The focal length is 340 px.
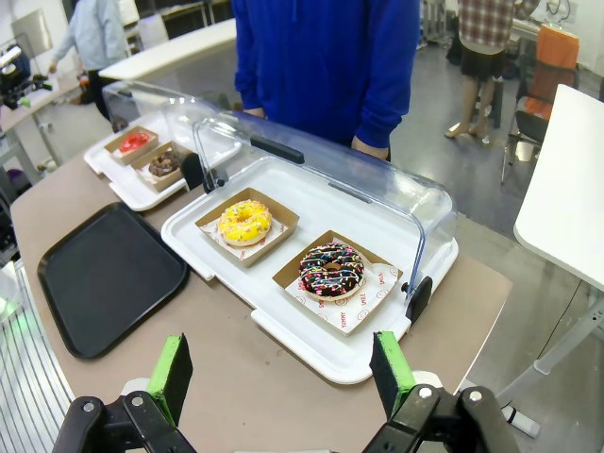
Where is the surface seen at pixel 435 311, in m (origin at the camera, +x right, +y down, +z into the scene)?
(0.192, 0.113, 0.459)

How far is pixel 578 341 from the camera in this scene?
604mm

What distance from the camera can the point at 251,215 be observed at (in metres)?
0.585

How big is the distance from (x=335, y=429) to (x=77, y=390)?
0.387 metres

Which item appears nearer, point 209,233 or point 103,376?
point 103,376

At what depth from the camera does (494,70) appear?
6.332 ft

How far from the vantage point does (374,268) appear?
493mm

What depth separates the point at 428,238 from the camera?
355mm

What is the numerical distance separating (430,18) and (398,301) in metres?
5.074

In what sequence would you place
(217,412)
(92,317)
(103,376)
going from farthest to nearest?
(92,317) → (103,376) → (217,412)

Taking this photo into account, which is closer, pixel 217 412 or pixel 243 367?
pixel 217 412

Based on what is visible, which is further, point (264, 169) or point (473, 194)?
point (473, 194)

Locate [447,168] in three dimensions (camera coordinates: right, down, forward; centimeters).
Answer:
(101.8, -45.4, 221.1)

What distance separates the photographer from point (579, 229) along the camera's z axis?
1.792 ft

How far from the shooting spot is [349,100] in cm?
71.4

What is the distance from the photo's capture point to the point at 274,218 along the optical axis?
2.000 feet

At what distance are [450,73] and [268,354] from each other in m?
4.186

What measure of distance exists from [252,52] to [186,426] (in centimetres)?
82.5

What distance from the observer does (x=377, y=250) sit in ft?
1.779

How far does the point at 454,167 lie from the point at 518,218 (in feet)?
5.907

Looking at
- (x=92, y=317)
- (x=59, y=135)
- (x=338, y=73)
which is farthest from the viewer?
(x=59, y=135)

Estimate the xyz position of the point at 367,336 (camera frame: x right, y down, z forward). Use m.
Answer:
(0.088, 0.138, 0.439)

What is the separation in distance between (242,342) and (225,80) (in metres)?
1.631
